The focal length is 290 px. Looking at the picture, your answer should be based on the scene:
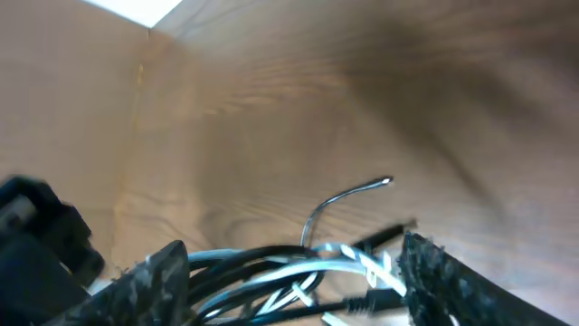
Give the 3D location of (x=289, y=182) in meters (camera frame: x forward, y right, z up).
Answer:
(0.403, 0.004, -0.028)

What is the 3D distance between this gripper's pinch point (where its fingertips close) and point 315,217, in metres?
0.274

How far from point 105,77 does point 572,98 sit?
1.049 metres

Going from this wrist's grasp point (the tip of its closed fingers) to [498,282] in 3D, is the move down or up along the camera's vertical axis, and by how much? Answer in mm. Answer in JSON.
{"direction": "down", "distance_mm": 60}

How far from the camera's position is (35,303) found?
0.101 m

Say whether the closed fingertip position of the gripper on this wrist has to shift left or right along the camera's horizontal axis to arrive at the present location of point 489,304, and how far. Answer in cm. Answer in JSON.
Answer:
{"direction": "right", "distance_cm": 4.1}

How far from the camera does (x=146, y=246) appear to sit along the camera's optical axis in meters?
0.726

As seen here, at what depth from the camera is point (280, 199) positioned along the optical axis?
413 mm

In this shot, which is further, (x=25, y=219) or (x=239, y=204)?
(x=239, y=204)

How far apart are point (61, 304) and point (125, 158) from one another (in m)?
0.940

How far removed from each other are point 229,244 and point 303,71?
29.8 centimetres

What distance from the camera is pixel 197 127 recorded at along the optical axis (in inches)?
24.22

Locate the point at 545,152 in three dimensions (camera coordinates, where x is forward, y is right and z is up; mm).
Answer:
(218, 194, 7)

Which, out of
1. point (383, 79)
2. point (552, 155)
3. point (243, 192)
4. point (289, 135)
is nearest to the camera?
point (552, 155)

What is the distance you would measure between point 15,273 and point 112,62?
98.5 cm

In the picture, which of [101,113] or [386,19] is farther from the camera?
[101,113]

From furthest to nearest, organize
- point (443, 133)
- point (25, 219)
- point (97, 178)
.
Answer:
1. point (97, 178)
2. point (443, 133)
3. point (25, 219)

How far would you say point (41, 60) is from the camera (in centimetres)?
79.5

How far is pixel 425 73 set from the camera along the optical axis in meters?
0.290

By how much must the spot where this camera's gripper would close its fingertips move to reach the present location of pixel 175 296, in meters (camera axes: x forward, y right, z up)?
(-0.015, -0.030, -0.002)

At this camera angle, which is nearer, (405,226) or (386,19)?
(405,226)

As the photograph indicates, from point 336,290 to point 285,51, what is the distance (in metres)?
0.339

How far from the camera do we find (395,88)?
31.0cm

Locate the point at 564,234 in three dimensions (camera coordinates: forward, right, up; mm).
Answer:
(205, 196, -51)

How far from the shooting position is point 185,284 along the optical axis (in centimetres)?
8.6

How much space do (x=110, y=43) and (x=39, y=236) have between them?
3.183ft

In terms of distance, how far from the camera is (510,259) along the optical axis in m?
0.224
